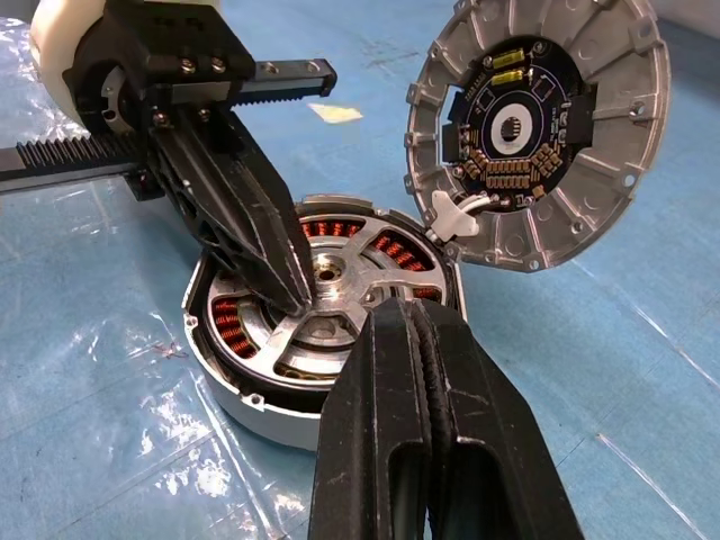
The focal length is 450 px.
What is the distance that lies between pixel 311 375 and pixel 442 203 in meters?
0.076

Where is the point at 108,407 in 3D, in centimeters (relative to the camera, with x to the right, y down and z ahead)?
(-8.9, 4.8, 15.8)

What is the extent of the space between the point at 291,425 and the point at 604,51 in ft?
0.423

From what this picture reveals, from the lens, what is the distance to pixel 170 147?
0.139 metres

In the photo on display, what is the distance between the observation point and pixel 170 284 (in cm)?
19.5

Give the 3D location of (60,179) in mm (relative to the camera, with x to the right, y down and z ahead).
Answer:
(-92, -29, 136)

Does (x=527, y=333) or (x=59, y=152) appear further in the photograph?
(x=527, y=333)

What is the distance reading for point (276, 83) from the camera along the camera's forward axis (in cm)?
15.9

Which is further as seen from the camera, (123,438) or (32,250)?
(32,250)

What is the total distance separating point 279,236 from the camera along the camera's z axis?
5.29 inches

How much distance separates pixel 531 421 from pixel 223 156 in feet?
0.382

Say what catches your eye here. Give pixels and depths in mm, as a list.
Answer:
- spoked rotor (326, 294): 139 mm
- motor housing (243, 399): 125 mm

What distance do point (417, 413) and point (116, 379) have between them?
0.469ft

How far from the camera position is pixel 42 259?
0.658 feet

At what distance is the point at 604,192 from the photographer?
11.5 cm

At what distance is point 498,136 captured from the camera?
14.6cm

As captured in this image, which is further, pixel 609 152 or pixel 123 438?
pixel 123 438

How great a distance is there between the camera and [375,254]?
6.40 inches
